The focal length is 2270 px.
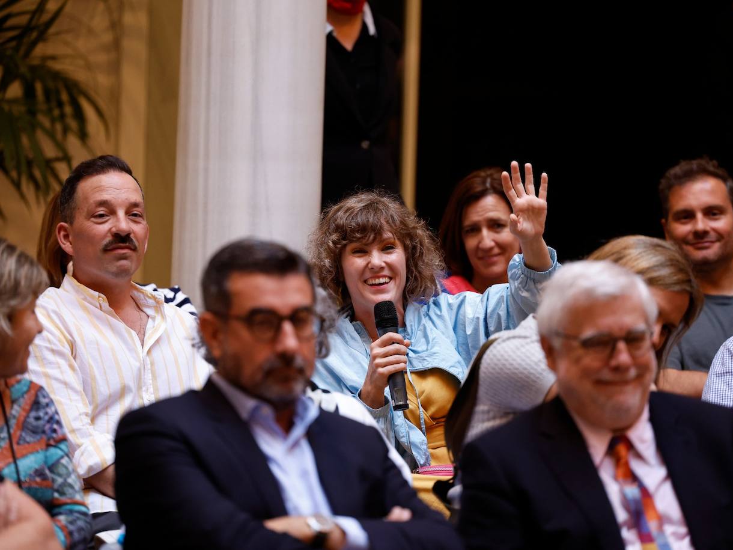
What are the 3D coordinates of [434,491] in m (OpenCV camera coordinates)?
(0.16, 0.51, 5.34)

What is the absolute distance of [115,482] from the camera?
4.28 m

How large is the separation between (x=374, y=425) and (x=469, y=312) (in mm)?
2345

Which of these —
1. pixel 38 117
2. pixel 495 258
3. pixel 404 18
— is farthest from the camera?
pixel 404 18

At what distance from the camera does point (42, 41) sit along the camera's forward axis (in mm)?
10099

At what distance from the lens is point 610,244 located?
560 cm

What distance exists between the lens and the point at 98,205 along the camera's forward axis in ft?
22.0

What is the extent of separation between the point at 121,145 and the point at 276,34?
10.0 feet

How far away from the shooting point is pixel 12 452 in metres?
4.54

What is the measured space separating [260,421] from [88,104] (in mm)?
6855

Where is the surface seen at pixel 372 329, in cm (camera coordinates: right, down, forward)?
(2, 17, 719)

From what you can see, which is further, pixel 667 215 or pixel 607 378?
pixel 667 215

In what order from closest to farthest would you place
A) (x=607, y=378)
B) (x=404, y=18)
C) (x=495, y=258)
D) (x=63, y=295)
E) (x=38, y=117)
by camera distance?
(x=607, y=378), (x=63, y=295), (x=495, y=258), (x=38, y=117), (x=404, y=18)

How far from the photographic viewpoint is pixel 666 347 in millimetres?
5697

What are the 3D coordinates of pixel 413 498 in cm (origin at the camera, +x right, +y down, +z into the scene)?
(9, 44, 450)

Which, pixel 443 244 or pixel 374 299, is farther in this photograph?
pixel 443 244

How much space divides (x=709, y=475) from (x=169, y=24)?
23.2 ft

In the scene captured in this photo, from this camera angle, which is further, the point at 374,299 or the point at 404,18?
the point at 404,18

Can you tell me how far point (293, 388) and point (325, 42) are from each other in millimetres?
5093

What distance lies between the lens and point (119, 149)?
36.2 ft

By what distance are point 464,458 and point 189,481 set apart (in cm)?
66

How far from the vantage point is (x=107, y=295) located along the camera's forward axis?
6690 millimetres

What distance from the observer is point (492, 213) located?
860cm
